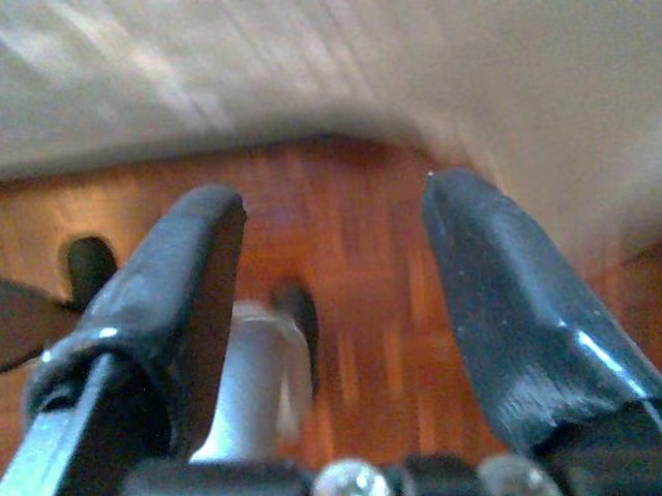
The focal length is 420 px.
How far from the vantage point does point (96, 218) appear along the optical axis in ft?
2.104

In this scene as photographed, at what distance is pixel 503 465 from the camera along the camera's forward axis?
51 millimetres

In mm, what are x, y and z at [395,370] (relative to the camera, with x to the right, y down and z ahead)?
(107, 207, 670)

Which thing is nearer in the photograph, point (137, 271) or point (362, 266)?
point (137, 271)

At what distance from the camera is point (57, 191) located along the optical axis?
24.93 inches

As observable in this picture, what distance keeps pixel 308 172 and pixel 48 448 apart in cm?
59.6

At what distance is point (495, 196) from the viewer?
0.076 metres

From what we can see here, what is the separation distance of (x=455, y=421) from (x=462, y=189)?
0.690m

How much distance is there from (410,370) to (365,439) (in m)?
0.138

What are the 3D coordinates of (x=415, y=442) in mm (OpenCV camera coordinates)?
(142, 331, 682)

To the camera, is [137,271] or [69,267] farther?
[69,267]

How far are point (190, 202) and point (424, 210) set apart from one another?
2.05 inches

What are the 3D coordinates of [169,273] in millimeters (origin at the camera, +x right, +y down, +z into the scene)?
(-24, 5, 62)

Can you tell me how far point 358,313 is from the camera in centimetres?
66.1

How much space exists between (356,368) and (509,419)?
0.630 metres

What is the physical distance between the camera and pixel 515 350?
0.062m

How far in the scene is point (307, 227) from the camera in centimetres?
64.6

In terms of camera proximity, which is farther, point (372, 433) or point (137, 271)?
point (372, 433)

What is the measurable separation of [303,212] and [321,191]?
0.137ft

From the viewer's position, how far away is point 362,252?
0.650 meters

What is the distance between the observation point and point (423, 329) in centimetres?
66.6
